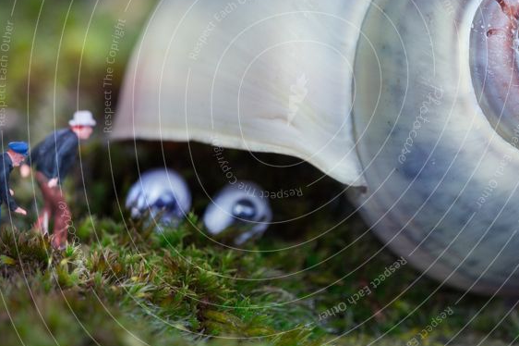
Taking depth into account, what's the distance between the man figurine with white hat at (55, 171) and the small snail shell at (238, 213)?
2.5 centimetres
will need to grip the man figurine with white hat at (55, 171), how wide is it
0.6 centimetres
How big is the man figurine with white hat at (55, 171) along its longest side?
1.7 centimetres
